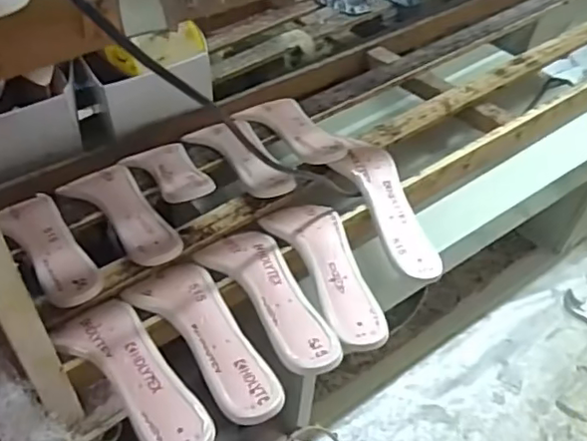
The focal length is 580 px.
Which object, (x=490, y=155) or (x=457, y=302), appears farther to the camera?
(x=457, y=302)

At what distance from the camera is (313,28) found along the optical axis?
36.16 inches

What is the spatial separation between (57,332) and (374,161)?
367 mm

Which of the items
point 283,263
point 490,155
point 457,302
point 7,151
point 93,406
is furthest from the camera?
point 457,302

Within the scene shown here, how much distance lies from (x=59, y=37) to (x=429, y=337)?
723mm

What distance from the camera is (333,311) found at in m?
0.518

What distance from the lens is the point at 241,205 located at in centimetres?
61.8

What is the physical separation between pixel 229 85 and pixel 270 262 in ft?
1.582

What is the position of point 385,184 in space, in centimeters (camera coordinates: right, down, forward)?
(9.4, -3.8, 62.6)

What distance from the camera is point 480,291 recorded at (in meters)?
0.947

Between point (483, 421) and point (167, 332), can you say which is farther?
point (483, 421)

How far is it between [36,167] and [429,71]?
52.3 centimetres

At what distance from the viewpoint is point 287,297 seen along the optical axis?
52.3cm

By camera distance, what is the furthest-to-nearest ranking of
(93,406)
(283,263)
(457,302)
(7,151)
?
(457,302) > (7,151) > (283,263) > (93,406)

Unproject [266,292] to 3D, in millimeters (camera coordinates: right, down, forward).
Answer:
(-26, 66, 525)

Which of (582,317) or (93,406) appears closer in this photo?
(93,406)

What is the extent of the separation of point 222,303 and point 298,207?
15.2cm

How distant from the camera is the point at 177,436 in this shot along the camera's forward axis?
41.6cm

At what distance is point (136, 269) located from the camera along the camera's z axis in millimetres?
548

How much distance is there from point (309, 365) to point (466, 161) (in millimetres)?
353

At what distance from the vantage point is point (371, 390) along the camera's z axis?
0.822 meters

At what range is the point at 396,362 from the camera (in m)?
0.854

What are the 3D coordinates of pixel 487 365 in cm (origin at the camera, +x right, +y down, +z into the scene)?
(27.8, 21.1, 87.1)
